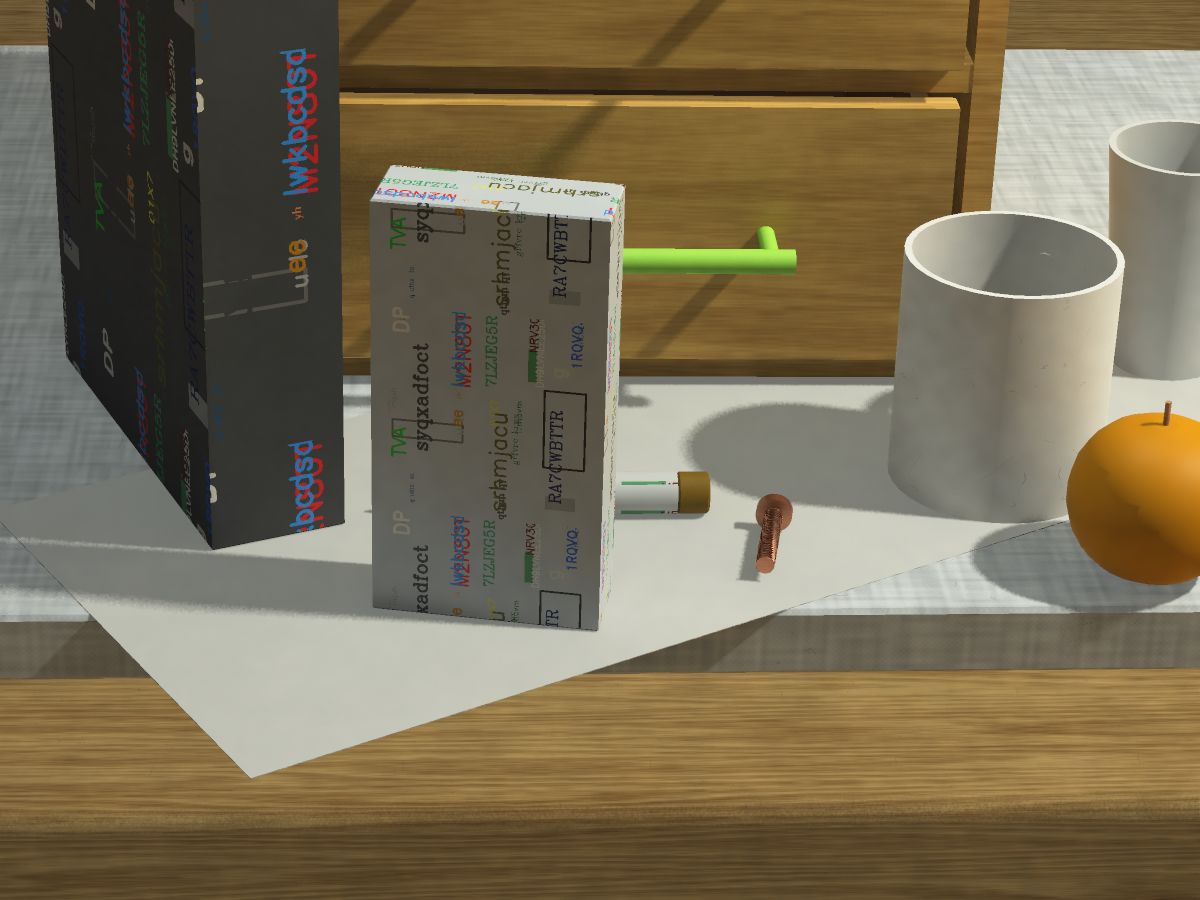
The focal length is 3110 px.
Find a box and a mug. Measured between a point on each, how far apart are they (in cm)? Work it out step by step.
Box: at (494, 394), depth ≈ 117.8 cm
Mug: at (1001, 362), depth ≈ 127.3 cm
Difference across the image ≈ 20.5 cm
Depth difference = 127.3 - 117.8 = 9.5 cm
Straight-line distance = √(difference across the image² + depth difference²) = √(20.5² + 9.5²) = 22.6 cm
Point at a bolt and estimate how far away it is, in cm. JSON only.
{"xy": [772, 524], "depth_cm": 127.7}
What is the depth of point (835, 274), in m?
1.391
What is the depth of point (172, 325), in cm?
126.1
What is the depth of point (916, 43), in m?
1.343
